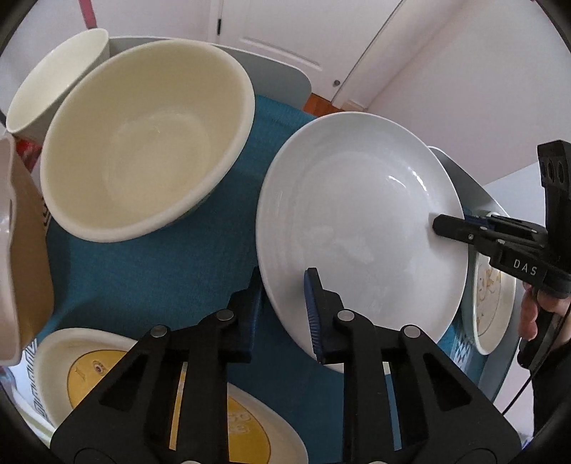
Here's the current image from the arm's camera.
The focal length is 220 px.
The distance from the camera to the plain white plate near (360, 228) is 13.7 cm.
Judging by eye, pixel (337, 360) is 6.1 cm from the camera.
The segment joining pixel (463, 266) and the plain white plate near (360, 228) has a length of 9.7 cm.
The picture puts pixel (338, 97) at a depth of 109.7 cm.
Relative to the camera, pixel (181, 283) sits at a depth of 11.2 cm.
